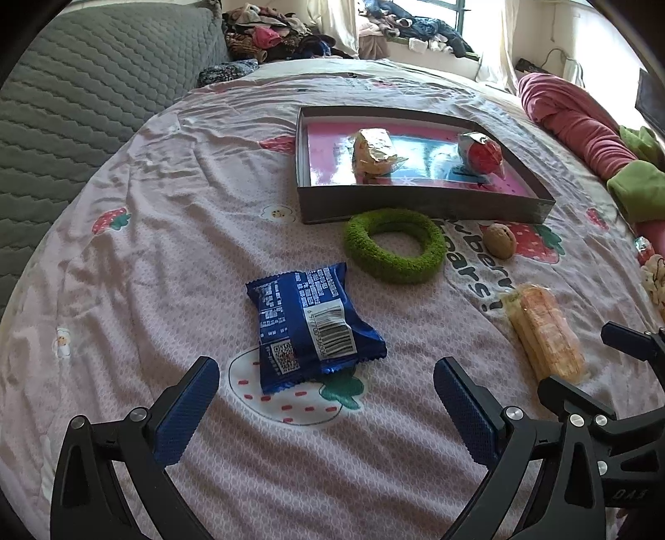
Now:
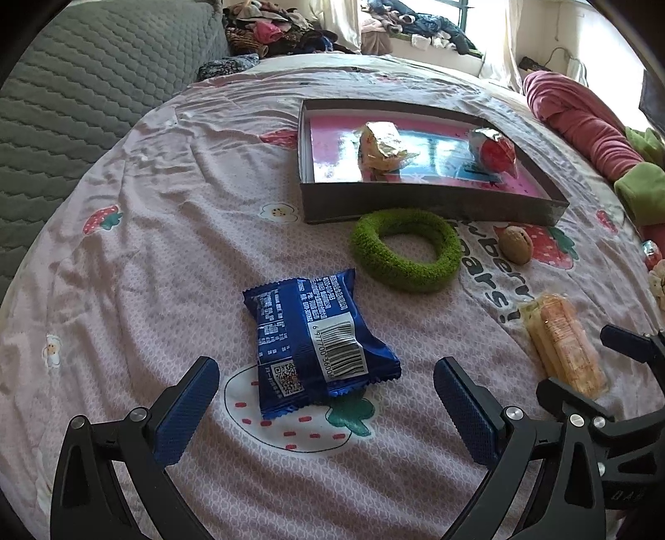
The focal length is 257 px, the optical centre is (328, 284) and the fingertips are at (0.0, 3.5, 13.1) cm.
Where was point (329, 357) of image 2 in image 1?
[322, 337]
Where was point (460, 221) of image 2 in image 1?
[447, 220]
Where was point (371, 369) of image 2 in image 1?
[359, 348]
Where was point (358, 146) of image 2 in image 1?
[352, 152]
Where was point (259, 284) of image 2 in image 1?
[261, 277]
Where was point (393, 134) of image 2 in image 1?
[384, 140]
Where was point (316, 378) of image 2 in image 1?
[311, 357]
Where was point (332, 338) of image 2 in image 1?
[324, 320]
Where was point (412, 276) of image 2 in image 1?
[397, 268]
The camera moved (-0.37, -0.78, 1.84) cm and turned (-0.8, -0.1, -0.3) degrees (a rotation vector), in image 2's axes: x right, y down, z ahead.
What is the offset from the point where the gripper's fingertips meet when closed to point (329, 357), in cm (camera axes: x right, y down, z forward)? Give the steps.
Same point in image 1: (322, 337)
Lens distortion: small
With the camera's turn undone = (322, 337) rotated by (0.8, 0.1, 0.3) degrees = (322, 333)
Shift in y = 333 − 357 = -24 px
Pixels from centre = 333 − 284 = 49 px
Depth = (focal length × move down − pixels from centre × move ahead) / shift = (257 × (-0.78) − 49 × 1.84) / (-24) = (-200.46 − 90.16) / (-24) = -290.62 / (-24) = 12.1 cm
Right of the camera = (x − centre x) × depth / focal length = (329 − 328) × 12.1 / 257 = 0.0 cm
Down from the camera = (y − centre y) × depth / focal length = (357 − 284) × 12.1 / 257 = 3.4 cm
From the fingertips = (right, down, depth) − fingertips = (0.0, 3.4, 12.1) − (0.0, 3.5, 13.1) = (0.0, -0.1, -1.0) cm
Would the fingertips close on that exact spot? yes
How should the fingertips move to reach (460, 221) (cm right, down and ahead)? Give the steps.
Same point in image 1: (447, 220)
Lens distortion: too large to triangulate
Depth ≈ 20.6 cm
Right of the camera ≈ 11.9 cm
Down from the camera ≈ -5.8 cm
From the fingertips = (right, down, depth) − fingertips = (11.9, -5.8, 20.6) − (0.0, 3.5, 13.1) = (11.9, -9.3, 7.5) cm
Would the fingertips close on that exact spot? no
